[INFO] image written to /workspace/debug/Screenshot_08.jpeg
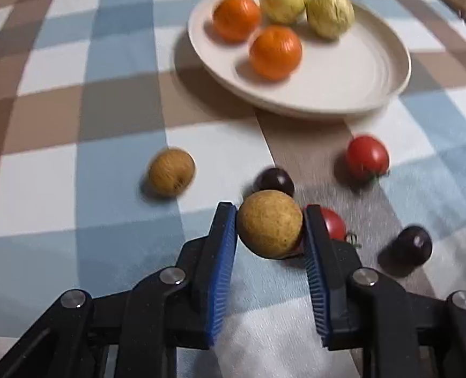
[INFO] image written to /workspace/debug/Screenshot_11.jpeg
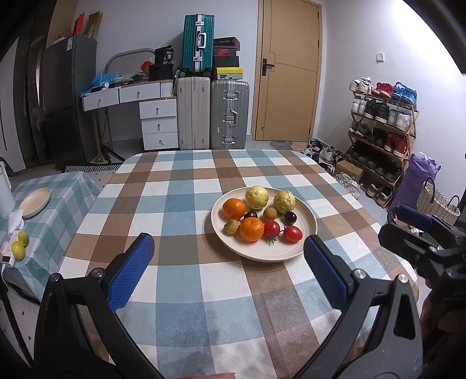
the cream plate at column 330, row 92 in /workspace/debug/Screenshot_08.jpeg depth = 249 millimetres
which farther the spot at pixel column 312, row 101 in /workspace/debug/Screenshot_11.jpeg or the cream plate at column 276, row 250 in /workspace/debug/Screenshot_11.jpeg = The spot at pixel column 312, row 101 in /workspace/debug/Screenshot_11.jpeg
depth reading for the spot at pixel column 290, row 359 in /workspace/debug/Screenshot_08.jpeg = 153 millimetres
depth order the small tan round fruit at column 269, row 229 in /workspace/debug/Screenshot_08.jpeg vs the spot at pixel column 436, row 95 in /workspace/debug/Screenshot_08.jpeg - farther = The spot at pixel column 436, row 95 in /workspace/debug/Screenshot_08.jpeg
